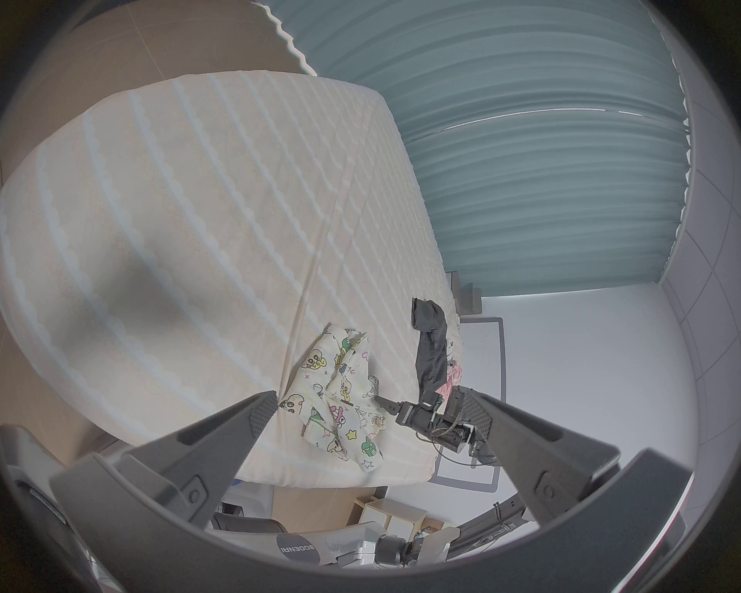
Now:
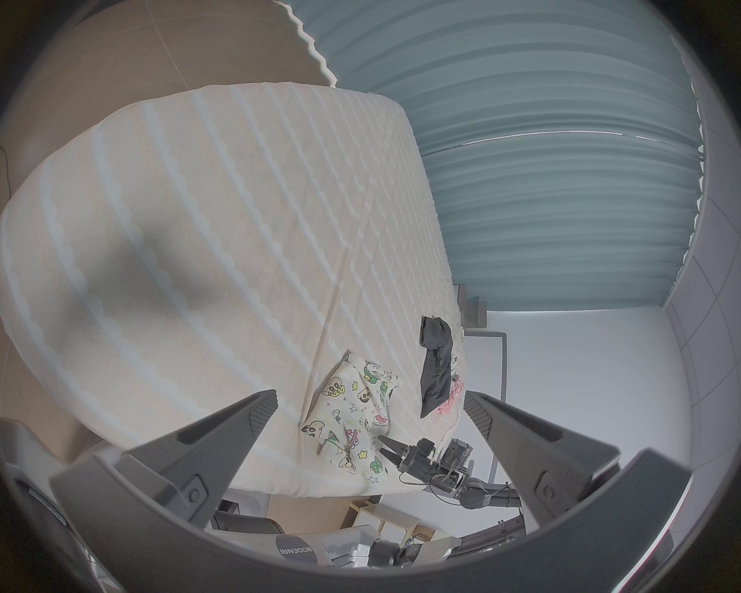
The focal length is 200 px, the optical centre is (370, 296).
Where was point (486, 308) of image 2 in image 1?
[481, 294]
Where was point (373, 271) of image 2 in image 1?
[354, 246]
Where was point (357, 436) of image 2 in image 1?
[343, 414]
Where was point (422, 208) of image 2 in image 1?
[407, 192]
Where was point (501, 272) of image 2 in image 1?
[493, 256]
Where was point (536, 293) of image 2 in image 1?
[529, 276]
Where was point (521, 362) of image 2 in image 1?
[519, 345]
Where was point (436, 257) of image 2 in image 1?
[425, 241]
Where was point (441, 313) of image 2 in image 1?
[433, 297]
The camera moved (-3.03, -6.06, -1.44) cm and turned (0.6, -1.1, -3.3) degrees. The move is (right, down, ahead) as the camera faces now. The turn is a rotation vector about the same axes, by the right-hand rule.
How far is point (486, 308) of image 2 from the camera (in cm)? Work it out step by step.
Same point in image 1: (481, 294)
Lens distortion: too large to triangulate
Estimated depth ≈ 205.7 cm
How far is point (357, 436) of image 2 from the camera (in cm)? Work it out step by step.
Same point in image 1: (343, 414)
Lens distortion: too large to triangulate
Estimated depth ≈ 34.8 cm
